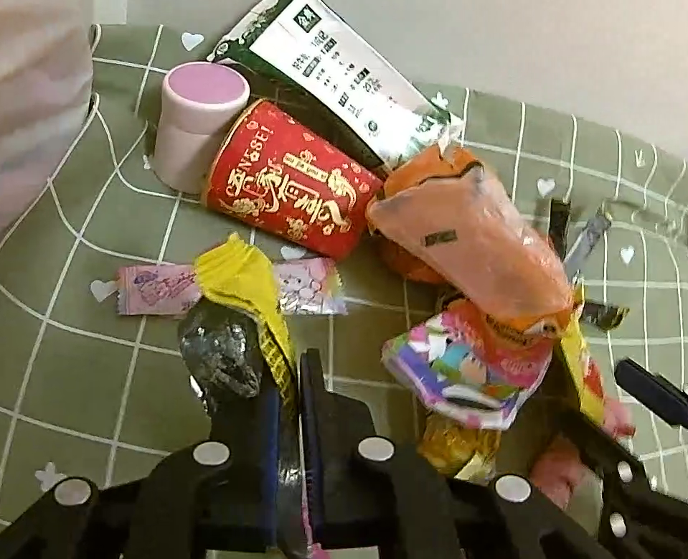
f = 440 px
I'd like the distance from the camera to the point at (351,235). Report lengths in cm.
The point at (351,235) sits about 22.8 cm away.
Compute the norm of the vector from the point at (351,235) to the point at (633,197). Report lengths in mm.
Close to 274 mm.
